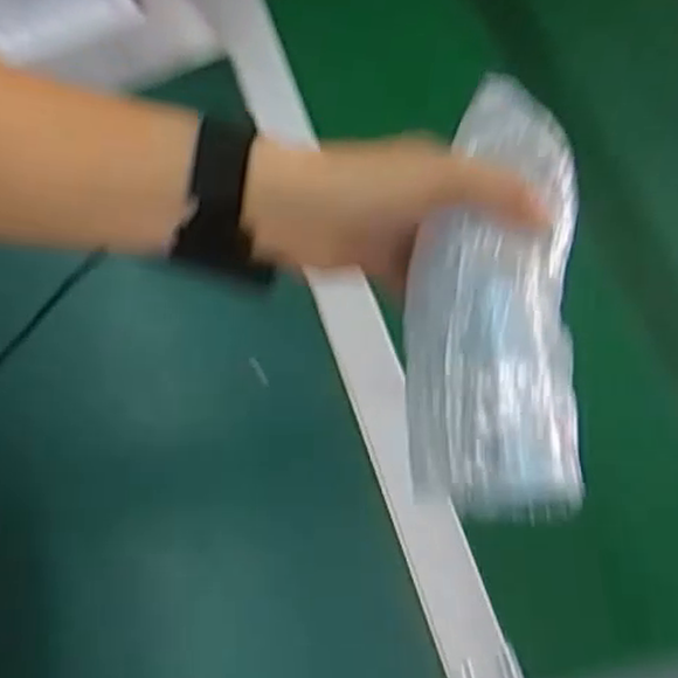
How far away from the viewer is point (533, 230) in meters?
0.403

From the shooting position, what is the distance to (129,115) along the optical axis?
1.213 feet

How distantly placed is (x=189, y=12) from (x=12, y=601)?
0.481 metres

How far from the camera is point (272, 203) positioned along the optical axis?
38.2cm

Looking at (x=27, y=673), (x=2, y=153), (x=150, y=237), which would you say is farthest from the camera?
(x=27, y=673)

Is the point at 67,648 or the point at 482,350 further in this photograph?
the point at 67,648

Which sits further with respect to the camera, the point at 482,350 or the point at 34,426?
the point at 34,426

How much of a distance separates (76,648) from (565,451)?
0.405 meters

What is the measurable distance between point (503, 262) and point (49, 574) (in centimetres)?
41.3

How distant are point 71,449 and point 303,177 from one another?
339 millimetres

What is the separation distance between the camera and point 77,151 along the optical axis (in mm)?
354

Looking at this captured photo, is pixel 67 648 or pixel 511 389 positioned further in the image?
pixel 67 648

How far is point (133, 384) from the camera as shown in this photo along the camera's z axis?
63.3 cm

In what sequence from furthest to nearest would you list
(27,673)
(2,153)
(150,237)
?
(27,673), (150,237), (2,153)

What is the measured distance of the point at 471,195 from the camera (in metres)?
0.385

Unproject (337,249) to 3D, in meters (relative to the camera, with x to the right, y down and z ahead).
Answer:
(-0.001, -0.041, 0.396)

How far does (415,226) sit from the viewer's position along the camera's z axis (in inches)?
15.45

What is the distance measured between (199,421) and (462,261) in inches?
12.88

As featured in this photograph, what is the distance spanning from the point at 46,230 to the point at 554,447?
0.235 meters

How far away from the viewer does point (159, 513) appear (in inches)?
25.15

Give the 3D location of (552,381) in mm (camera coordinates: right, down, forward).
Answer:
(95, 19, 376)

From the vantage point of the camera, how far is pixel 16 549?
0.606 m

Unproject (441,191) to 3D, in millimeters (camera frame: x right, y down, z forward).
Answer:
(46, -66, 384)
